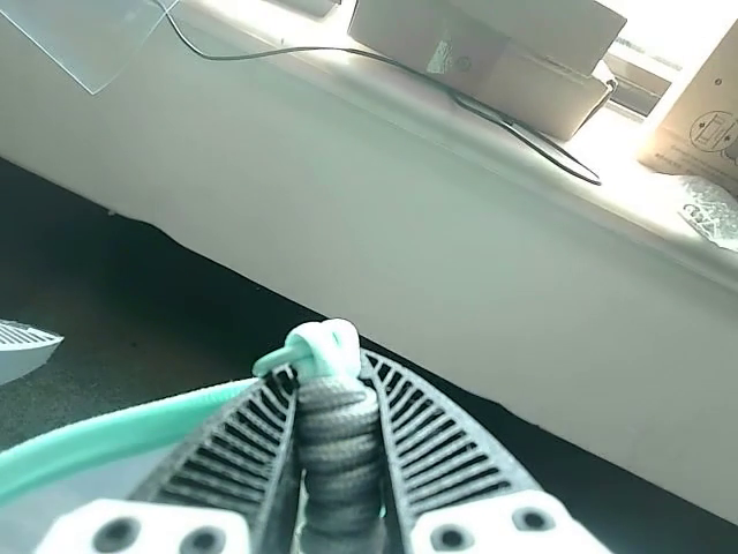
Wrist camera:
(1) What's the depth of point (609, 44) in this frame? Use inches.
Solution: about 14.1 in
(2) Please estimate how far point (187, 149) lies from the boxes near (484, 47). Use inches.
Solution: about 10.6 in
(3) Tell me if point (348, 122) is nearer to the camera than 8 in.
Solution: no
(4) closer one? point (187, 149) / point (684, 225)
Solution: point (684, 225)
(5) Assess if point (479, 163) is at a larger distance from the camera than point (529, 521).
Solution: yes
